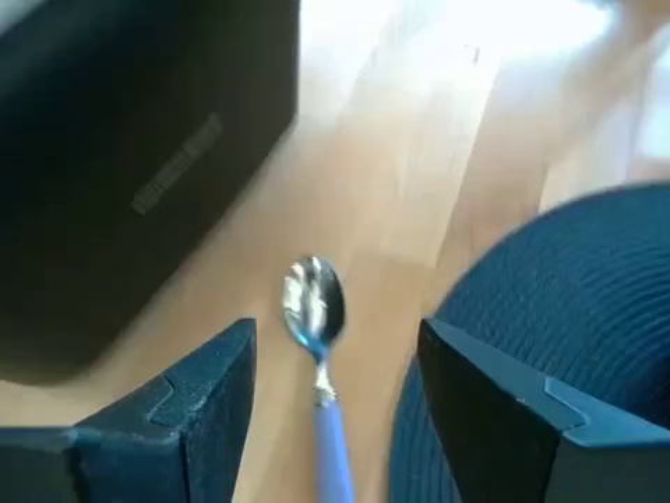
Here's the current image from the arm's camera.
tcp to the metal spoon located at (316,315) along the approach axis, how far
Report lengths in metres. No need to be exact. 0.13 m forward.
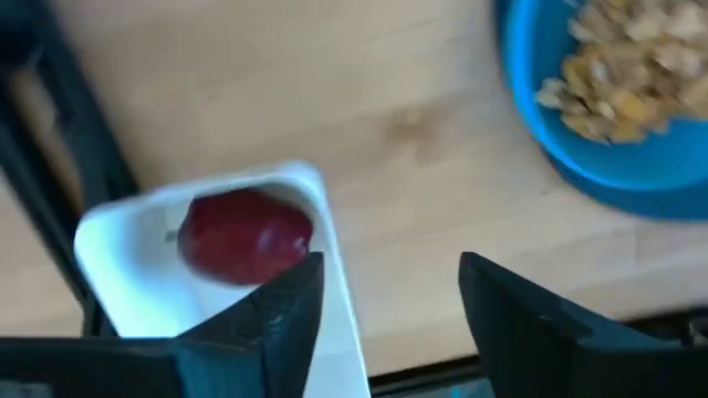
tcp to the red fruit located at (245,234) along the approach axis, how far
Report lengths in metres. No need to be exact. 0.09 m forward.
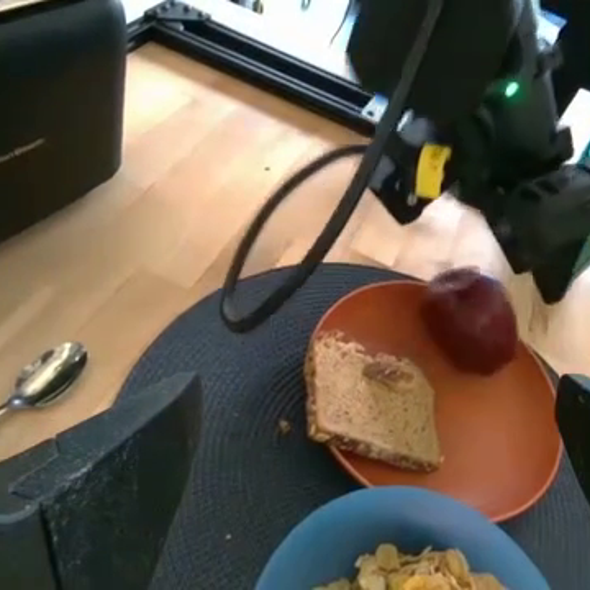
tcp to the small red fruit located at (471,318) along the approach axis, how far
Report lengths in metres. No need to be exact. 0.26 m forward.
